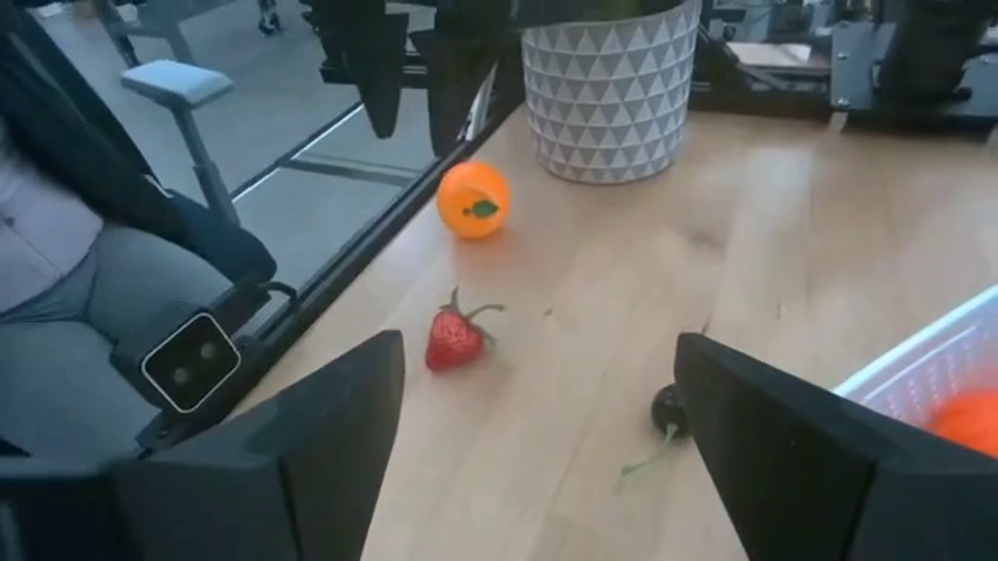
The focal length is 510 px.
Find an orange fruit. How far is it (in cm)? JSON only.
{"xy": [473, 192], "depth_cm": 35.0}
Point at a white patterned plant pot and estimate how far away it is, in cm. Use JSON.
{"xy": [608, 69], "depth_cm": 34.9}
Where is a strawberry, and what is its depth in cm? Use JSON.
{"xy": [456, 345], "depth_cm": 27.6}
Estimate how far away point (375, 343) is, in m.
0.094
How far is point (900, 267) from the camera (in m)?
0.308
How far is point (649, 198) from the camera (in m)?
0.394
